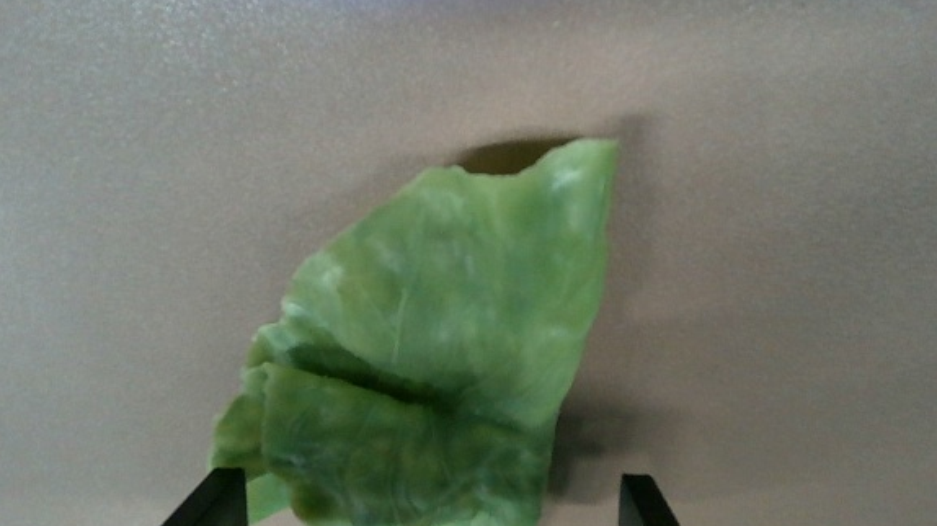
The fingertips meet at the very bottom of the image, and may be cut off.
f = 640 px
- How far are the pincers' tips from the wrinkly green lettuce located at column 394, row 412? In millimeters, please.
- About 42 millimeters
